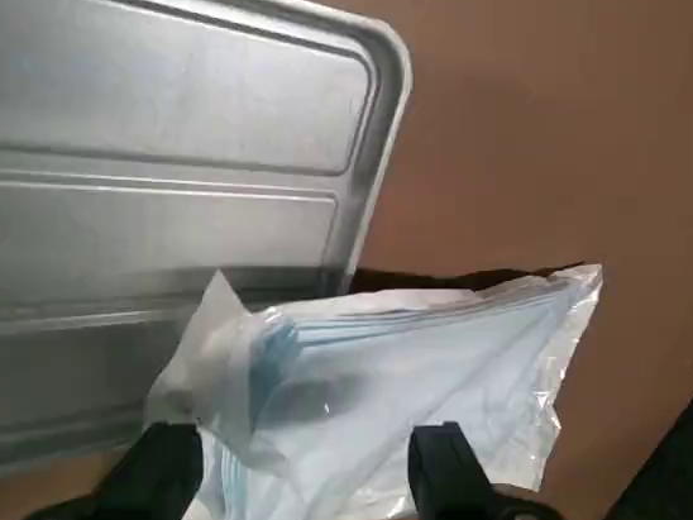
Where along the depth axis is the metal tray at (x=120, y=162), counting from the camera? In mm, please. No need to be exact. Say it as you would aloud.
One hundred twenty-eight millimetres.
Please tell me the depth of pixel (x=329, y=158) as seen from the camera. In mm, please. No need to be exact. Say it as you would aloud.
One hundred sixty millimetres.
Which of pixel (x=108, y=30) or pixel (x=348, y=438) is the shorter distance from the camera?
Pixel (x=108, y=30).
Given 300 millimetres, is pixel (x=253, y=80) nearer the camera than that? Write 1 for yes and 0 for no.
1
